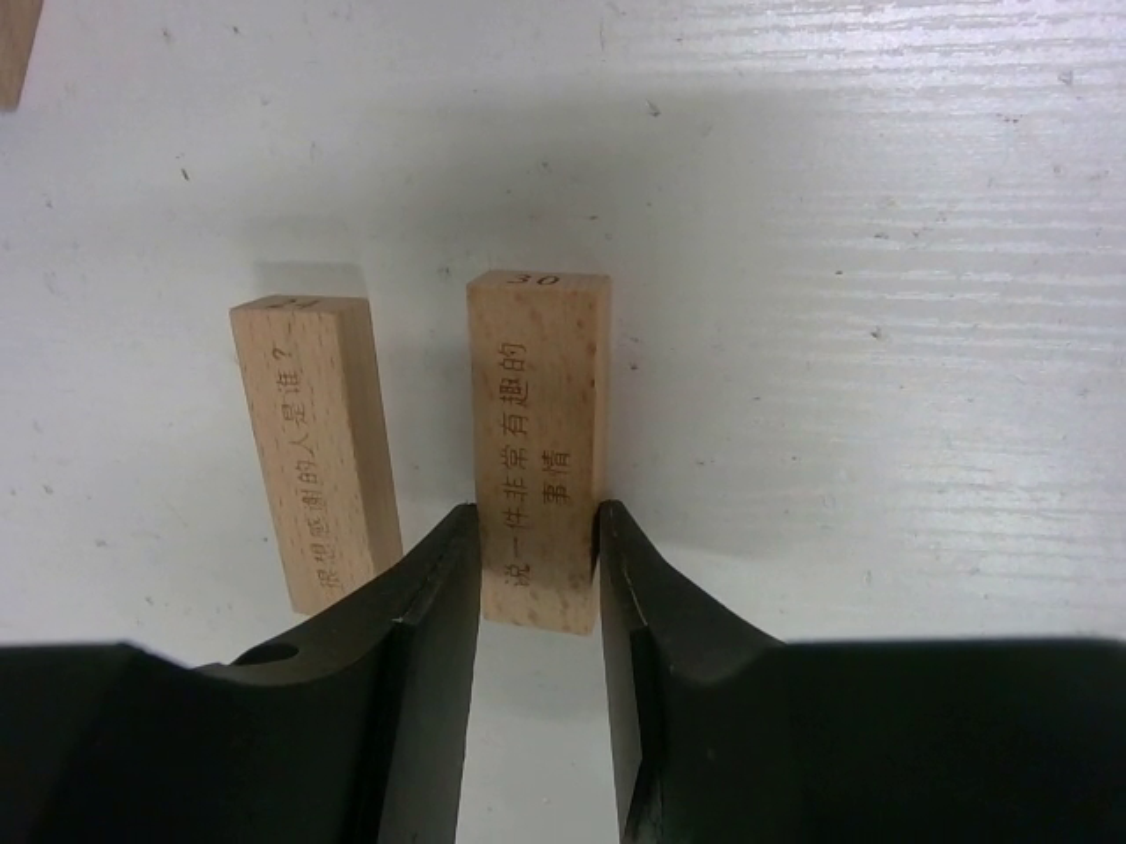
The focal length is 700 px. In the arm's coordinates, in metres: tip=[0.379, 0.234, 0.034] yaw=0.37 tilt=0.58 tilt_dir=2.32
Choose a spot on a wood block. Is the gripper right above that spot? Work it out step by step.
Wood block: at (307, 347)
Going straight down, the gripper lands at: (542, 516)
Offset right in the picture ≈ -0.044 m
Offset up in the picture ≈ 0.038 m
Picture right, in the arm's axes = (cos(yaw), sin(yaw)) = (cos(0.37), sin(0.37)) = (0.932, 0.362)
Picture up, in the arm's axes = (-sin(yaw), cos(yaw)) = (-0.362, 0.932)
Move = offset right * picture right + offset up * picture up = -0.044 * (0.932, 0.362) + 0.038 * (-0.362, 0.932) = (-0.055, 0.019) m
New position = tip + move = (0.379, 0.234) + (-0.055, 0.019) = (0.324, 0.253) m
Length of the move = sqrt((-0.055)^2 + 0.019^2) = 0.058 m
Lined up (within 0.02 m)? 0.058 >= 0.02, so no
